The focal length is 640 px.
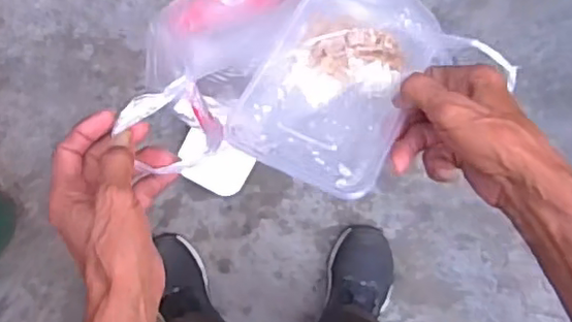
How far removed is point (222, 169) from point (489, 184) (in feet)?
2.098

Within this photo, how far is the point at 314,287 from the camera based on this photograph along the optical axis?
1.138 meters

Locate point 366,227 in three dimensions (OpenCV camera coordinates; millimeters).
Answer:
(130, 110, 1109)

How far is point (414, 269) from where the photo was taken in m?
1.153

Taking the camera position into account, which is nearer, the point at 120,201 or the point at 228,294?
the point at 120,201

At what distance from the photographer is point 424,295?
1165mm

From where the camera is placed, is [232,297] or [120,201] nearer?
[120,201]

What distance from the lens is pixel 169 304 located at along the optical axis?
3.425 ft

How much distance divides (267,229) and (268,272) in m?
0.077

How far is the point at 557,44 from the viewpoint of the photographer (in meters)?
1.089

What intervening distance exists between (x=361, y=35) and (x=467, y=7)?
59.8 centimetres

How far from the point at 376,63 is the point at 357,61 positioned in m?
0.015

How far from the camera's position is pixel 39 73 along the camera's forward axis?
3.371 ft

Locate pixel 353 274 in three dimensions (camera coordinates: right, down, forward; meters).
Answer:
(0.109, 0.187, 1.105)

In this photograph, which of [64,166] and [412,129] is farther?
[412,129]

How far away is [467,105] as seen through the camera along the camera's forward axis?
1.430 ft

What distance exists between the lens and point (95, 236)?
0.413 meters

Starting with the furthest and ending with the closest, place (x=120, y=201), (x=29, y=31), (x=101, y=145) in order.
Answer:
1. (x=29, y=31)
2. (x=101, y=145)
3. (x=120, y=201)

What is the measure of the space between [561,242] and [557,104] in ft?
2.469

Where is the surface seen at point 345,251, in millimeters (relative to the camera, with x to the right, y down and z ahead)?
(97, 151, 1113)

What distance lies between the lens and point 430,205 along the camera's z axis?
1.126 metres

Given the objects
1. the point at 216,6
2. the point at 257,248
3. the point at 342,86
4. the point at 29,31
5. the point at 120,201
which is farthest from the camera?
the point at 257,248

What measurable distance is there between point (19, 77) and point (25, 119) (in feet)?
0.233
